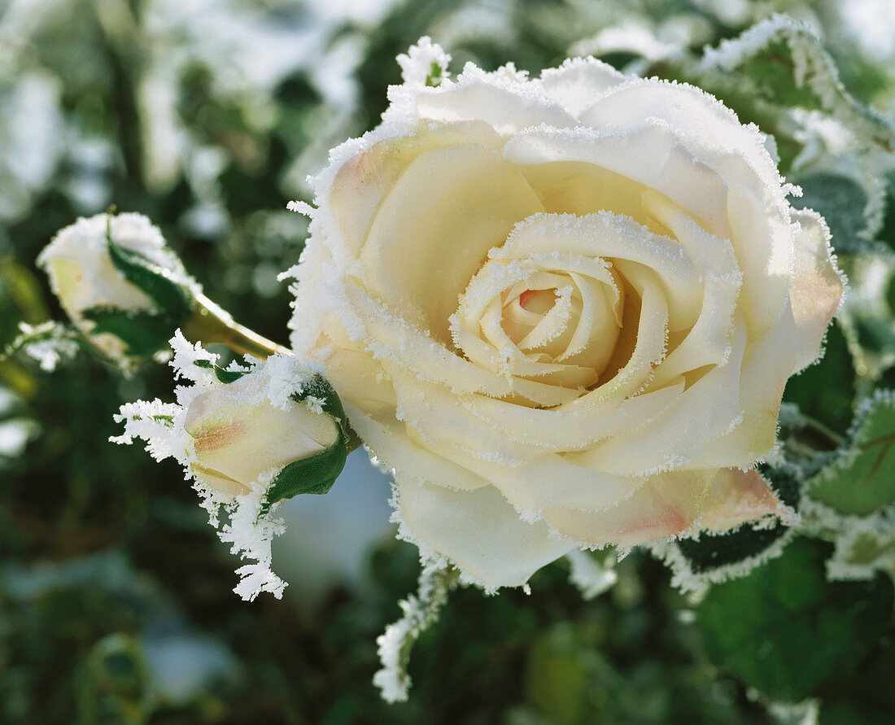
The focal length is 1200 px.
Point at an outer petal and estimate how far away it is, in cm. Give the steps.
Pixel: (478, 533)
Edges: (399, 495), (549, 561)
Size in the image = sqrt((549 - 399)^2 + (561 - 495)^2) = 164 px
Physical size: about 2.7 cm
Distance from the camera = focal length * physical size / size in the image = 1200 * 2.7 / 164 = 19.8 cm
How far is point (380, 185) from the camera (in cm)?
19.3
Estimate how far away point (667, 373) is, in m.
0.191
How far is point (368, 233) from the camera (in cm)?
19.3
